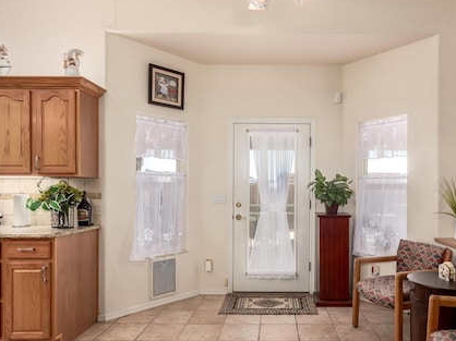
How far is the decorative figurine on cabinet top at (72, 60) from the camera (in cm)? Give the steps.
Edges: (73, 48), (73, 76)
Real span ≈ 26.2 cm
Span in the image = 76 - 48 = 28 px
Focal length ≈ 350 px
Depth = focal length · real span / span in the image = 350 · 26.2 / 28 = 327.5 cm
